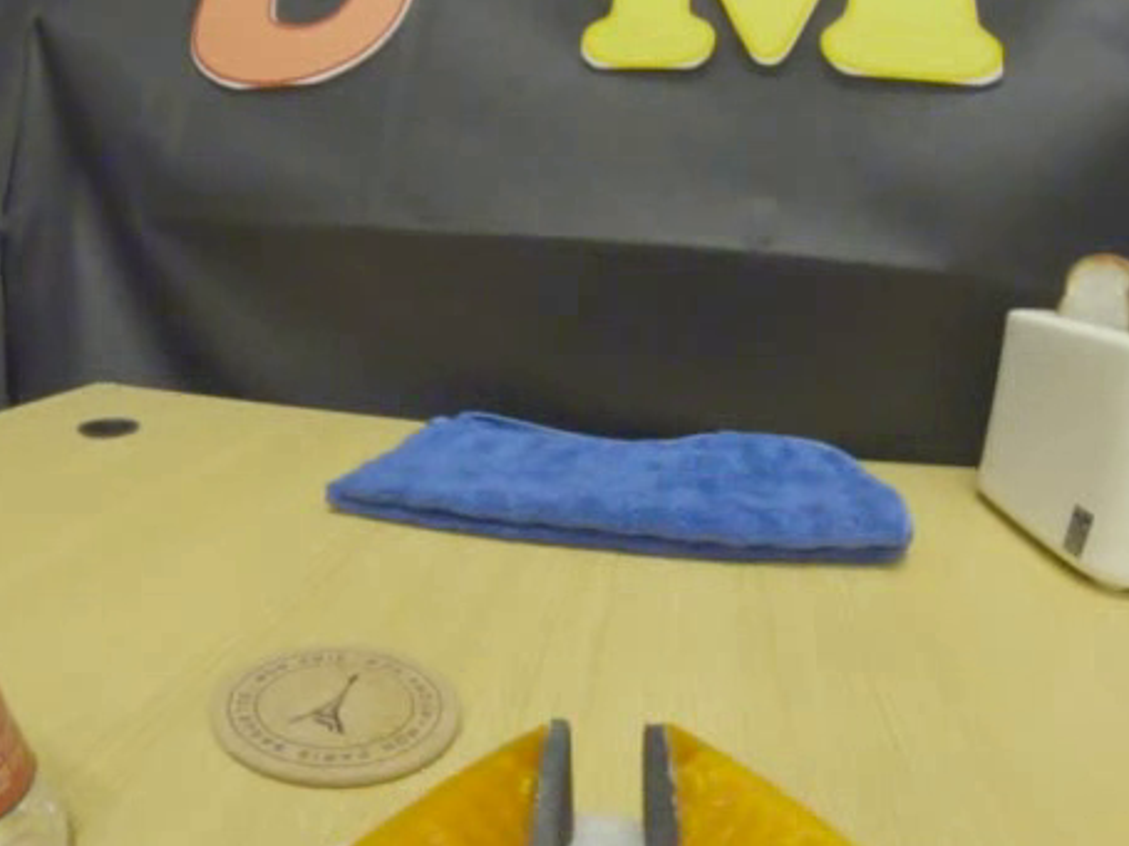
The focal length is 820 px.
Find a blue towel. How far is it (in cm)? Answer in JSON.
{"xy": [733, 494], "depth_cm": 51.8}
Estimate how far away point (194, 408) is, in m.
0.758
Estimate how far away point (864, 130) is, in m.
0.597
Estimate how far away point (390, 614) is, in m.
0.369
